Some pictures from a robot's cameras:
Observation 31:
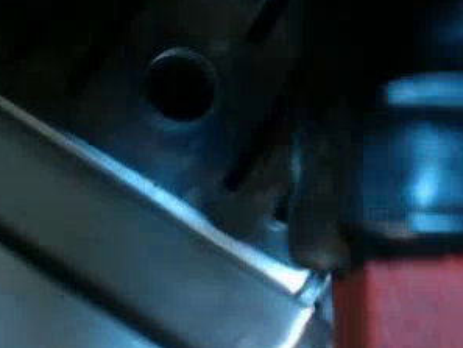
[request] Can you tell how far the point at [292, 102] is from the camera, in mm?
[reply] approx. 251 mm
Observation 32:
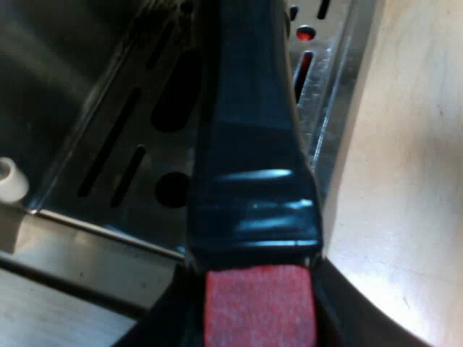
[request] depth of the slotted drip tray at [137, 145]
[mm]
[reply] approx. 215 mm
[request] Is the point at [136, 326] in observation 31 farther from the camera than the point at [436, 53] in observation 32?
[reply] nope
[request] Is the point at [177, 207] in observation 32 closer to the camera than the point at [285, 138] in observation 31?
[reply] yep
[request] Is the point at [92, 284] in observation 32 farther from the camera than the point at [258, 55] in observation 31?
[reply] nope
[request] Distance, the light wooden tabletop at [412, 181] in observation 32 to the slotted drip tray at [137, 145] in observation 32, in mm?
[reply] approx. 164 mm
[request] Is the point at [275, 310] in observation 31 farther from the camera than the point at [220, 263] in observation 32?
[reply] yep
